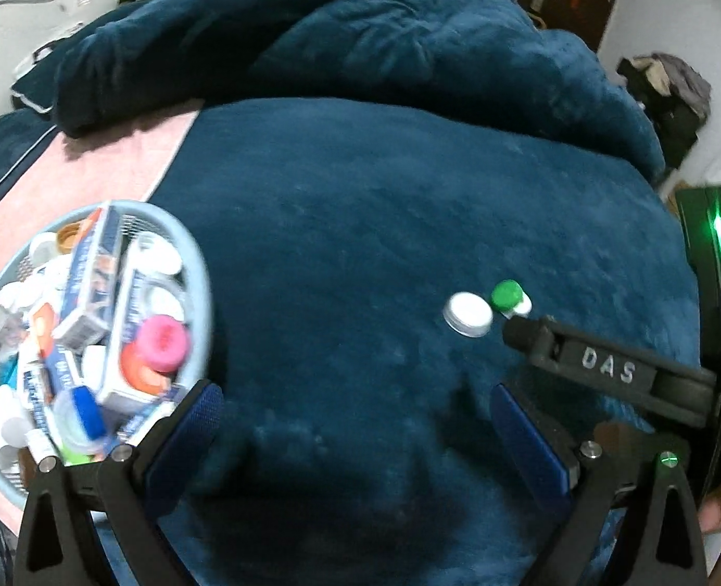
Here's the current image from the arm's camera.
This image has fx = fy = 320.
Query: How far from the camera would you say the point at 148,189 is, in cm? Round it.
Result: approximately 34 cm
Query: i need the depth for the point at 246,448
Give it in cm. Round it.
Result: approximately 19 cm
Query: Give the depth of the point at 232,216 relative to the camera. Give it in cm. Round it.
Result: approximately 31 cm
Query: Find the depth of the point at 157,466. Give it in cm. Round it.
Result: approximately 6 cm
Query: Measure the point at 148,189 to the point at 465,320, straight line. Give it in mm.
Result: approximately 406 mm
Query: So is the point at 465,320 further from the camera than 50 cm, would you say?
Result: no
